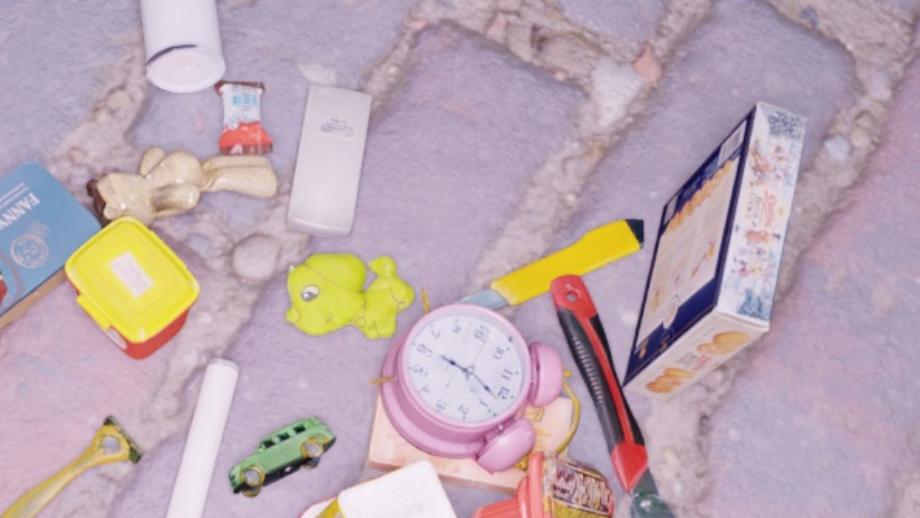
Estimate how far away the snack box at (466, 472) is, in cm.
113.2
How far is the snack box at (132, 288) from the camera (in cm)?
111.1
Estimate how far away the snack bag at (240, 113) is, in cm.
118.5
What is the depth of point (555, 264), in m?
1.176
